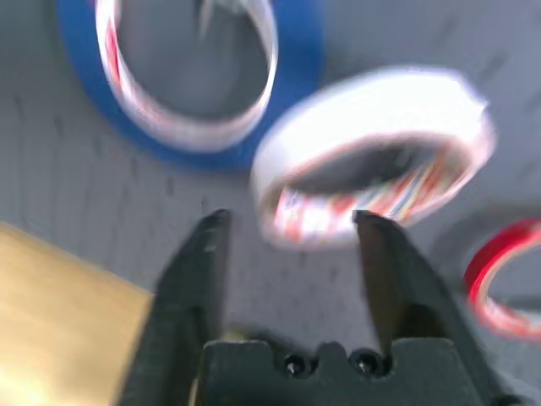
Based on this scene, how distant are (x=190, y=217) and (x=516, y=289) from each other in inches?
8.31

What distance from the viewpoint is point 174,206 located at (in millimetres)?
225

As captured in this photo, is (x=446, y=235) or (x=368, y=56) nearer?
(x=368, y=56)

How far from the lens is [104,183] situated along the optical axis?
8.91 inches

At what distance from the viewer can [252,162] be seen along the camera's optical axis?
0.173 meters

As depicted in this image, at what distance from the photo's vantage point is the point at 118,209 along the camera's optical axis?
23.9 cm

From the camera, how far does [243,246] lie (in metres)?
0.234

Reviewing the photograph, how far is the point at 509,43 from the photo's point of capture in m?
0.130

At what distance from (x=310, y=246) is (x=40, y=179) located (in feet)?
0.649

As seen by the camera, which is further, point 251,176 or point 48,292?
point 48,292

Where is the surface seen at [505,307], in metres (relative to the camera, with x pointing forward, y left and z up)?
(0.214, -0.154, -0.067)

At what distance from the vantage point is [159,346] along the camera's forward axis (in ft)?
0.225

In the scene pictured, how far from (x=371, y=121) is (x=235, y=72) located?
79mm

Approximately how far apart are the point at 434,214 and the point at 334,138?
106mm

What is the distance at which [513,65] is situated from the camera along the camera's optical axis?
0.134 meters

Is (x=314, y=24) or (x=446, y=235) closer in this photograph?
(x=314, y=24)

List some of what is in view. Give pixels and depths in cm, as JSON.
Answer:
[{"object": "off-white tape roll", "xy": [375, 152], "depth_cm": 17.0}, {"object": "red tape roll", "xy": [489, 279], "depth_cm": 18.4}, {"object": "blue tape roll", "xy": [295, 75], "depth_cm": 14.4}]

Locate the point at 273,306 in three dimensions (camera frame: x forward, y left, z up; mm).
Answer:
(271, -6, -84)
